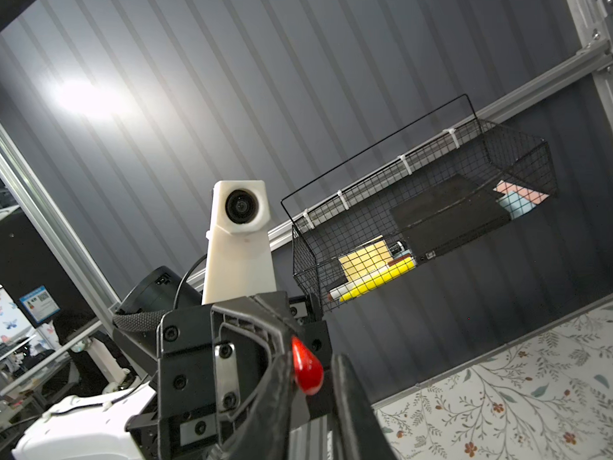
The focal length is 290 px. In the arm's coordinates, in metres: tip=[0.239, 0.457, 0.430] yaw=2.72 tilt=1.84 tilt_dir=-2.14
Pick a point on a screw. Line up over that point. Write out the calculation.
Screw: pixel (229, 401)
Spot straight below the gripper: below the picture
Gap right in the picture ≈ -0.053 m
Gap up in the picture ≈ 0.033 m
Picture right, in the arm's axes = (cos(yaw), sin(yaw)) = (cos(2.72), sin(2.72)) = (-0.912, 0.409)
Picture up, in the arm's axes = (-sin(yaw), cos(yaw)) = (-0.409, -0.912)
Move = gap right · picture right + gap up · picture up = -0.053 · (-0.912, 0.409) + 0.033 · (-0.409, -0.912) = (0.035, -0.052) m
Target = tip + move = (0.239, 0.457) + (0.035, -0.052) = (0.274, 0.405) m
Length of the move = √(0.035² + (-0.052)²) = 0.063 m
Lined up before the move (within 0.02 m)? 0.063 ≥ 0.02, so no
